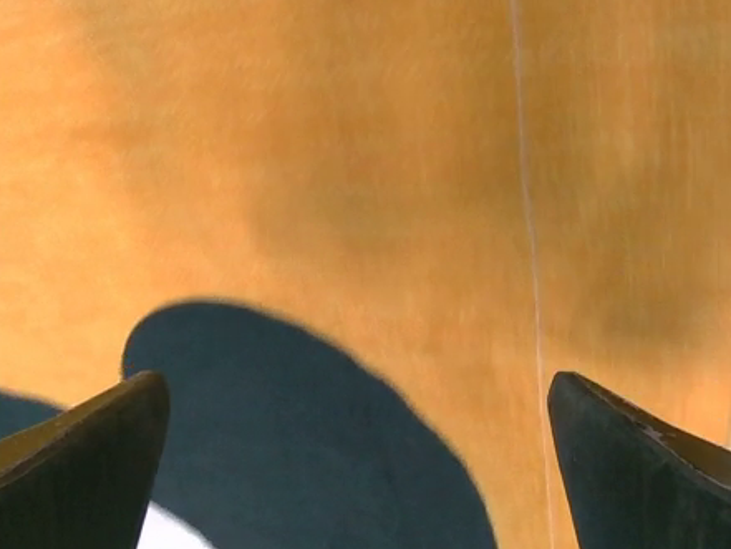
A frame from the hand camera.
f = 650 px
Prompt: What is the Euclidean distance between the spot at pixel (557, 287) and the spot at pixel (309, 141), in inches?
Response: 2.7

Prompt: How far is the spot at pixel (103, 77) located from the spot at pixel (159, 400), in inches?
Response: 3.3

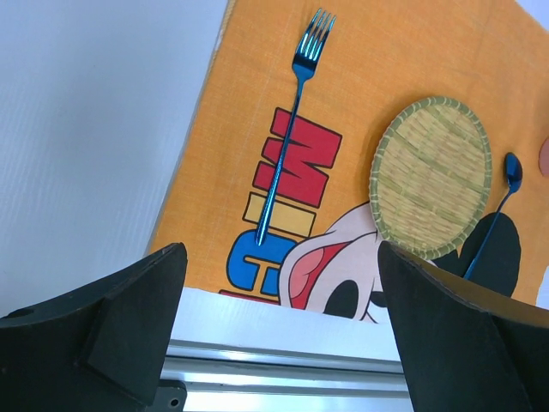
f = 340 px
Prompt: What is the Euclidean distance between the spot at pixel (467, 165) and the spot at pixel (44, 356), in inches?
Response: 17.1

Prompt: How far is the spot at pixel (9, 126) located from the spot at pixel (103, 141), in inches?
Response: 2.3

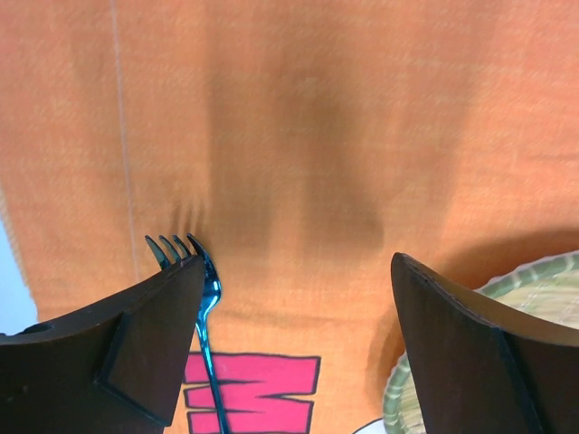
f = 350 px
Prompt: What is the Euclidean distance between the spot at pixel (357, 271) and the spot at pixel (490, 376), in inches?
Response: 3.8

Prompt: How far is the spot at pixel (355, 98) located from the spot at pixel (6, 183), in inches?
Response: 5.4

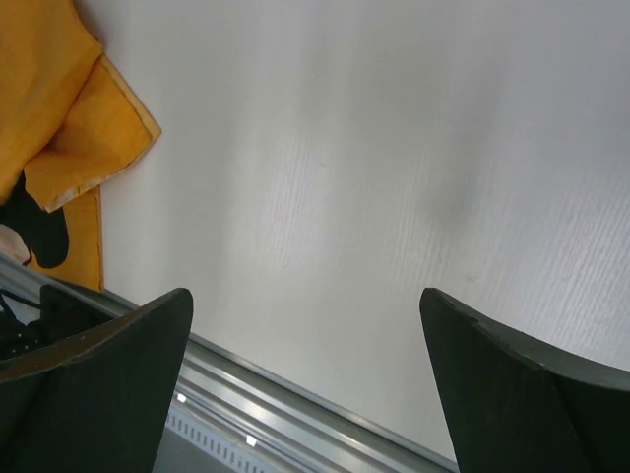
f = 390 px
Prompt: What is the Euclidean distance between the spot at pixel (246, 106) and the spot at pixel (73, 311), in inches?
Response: 16.0

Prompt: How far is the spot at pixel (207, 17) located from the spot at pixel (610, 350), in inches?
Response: 18.0

